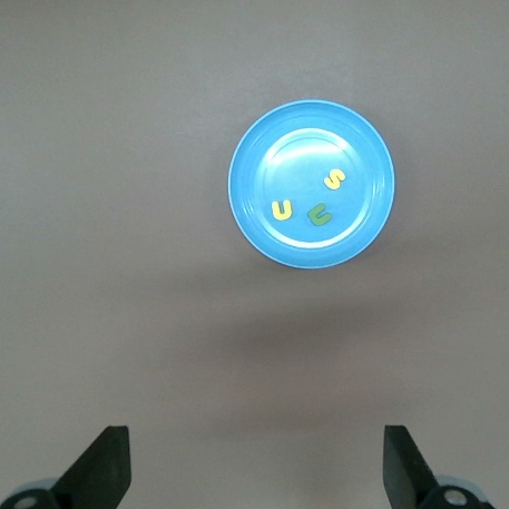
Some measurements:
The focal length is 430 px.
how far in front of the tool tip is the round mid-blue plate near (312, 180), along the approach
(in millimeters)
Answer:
About 378 mm.
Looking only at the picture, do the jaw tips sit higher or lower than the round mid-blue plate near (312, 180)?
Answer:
Lower.
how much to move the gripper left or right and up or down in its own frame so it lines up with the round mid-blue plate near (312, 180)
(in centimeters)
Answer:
Right: 4.3 cm, up: 14.1 cm.
